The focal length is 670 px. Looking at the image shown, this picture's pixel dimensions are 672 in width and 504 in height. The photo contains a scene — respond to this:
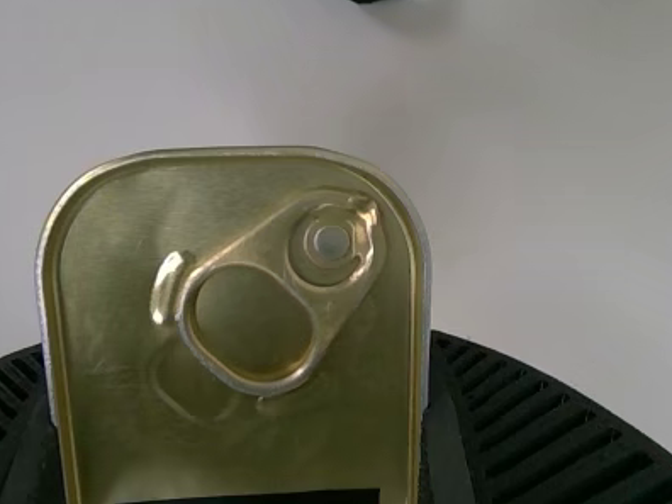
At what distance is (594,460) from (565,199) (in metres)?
0.199

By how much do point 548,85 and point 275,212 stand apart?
0.203 meters

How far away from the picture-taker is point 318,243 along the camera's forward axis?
0.095 metres

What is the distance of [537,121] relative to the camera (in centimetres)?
26.6

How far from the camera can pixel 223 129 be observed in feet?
0.843

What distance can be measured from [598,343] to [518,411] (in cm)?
19.0

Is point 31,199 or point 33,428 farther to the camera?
point 31,199

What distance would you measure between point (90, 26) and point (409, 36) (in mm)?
121

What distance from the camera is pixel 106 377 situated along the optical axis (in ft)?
0.304

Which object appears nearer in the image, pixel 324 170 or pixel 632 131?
pixel 324 170

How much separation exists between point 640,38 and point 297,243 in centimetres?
22.9

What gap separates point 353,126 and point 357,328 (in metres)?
0.174

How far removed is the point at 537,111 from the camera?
0.874ft

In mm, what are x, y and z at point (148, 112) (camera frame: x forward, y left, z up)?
(255, 72, 53)

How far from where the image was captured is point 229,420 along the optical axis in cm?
9.5

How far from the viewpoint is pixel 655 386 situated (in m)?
0.266

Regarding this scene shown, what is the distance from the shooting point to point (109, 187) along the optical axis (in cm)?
9.2

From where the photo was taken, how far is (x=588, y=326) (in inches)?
10.44

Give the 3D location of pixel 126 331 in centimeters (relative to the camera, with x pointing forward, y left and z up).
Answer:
(9.3, 3.0, -1.1)

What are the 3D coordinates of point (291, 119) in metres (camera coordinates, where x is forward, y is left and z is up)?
(0.259, 0.017, 0.050)
